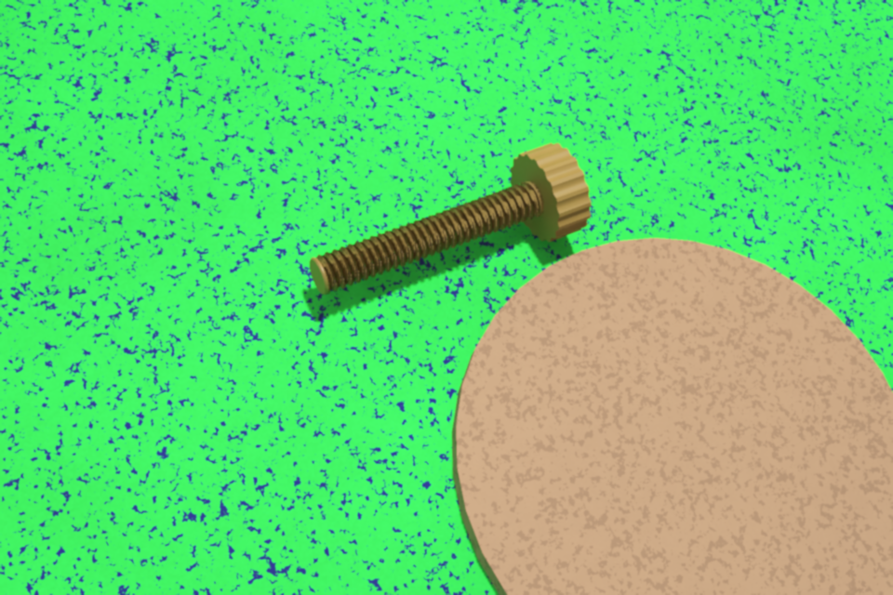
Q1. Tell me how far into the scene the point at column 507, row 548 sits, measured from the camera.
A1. 10.1 in

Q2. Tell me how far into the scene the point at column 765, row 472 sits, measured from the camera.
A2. 10.8 in

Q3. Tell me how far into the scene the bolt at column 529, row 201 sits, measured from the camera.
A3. 10.9 in

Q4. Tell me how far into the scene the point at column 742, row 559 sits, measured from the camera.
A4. 10.4 in

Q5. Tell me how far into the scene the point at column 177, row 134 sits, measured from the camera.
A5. 11.1 in

